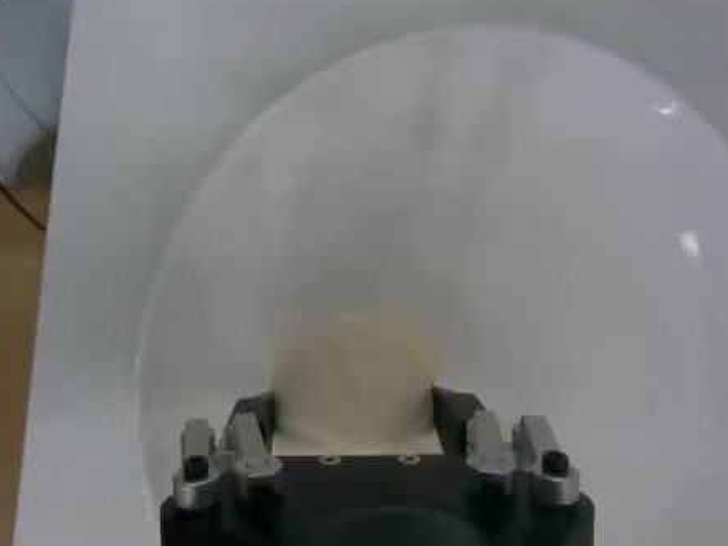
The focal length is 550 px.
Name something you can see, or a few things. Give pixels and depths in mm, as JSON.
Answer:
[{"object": "bun", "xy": [354, 381], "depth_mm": 227}]

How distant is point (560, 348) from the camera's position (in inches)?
10.63

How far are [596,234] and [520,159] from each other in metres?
0.05

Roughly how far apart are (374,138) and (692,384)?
204 millimetres

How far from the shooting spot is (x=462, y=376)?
0.853 ft

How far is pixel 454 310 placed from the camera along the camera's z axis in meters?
0.26

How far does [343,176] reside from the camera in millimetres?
239

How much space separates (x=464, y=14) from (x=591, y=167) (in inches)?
3.72

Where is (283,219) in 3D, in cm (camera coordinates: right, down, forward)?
(-3.5, -2.3, 23.3)

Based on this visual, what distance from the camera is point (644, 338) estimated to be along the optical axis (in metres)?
0.28

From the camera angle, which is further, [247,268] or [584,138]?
[584,138]

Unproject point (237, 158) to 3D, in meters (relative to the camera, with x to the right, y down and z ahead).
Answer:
(-0.051, -0.046, 0.217)

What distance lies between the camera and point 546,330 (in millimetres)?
268

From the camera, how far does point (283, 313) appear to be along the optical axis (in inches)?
9.38

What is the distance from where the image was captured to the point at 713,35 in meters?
0.29

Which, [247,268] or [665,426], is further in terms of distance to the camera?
[665,426]

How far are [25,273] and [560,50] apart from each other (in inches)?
35.96
